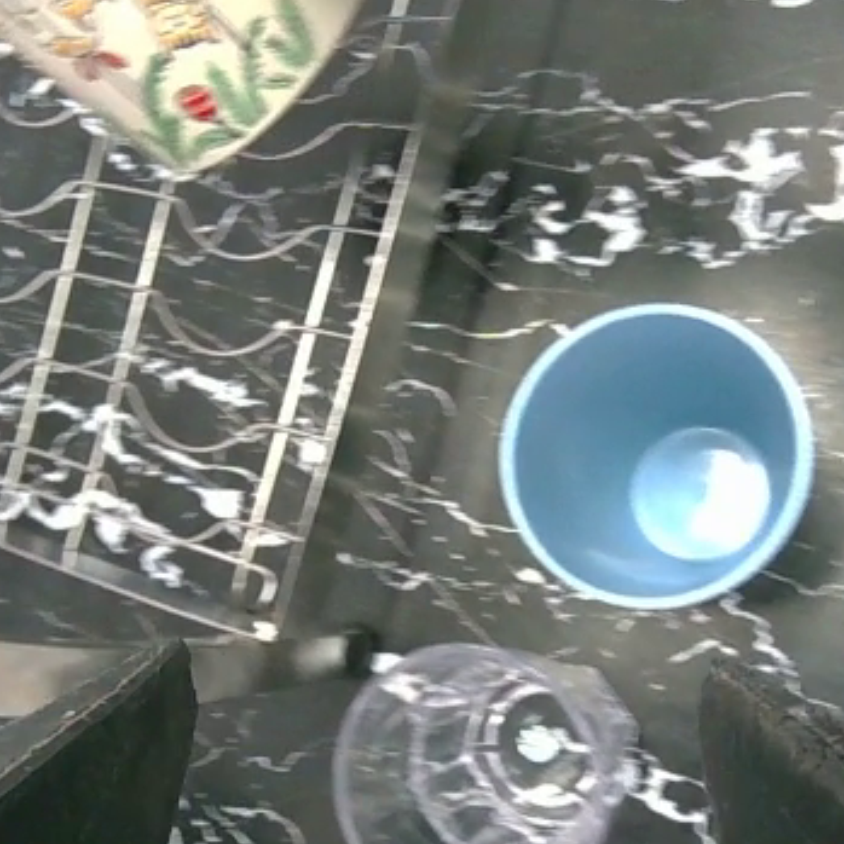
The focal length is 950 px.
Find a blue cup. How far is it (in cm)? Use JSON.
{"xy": [658, 431], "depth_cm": 33.3}
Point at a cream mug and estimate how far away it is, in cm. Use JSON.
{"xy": [192, 61], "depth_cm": 26.6}
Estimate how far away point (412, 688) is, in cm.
37.6
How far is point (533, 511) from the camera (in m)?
0.261
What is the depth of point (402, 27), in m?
0.389
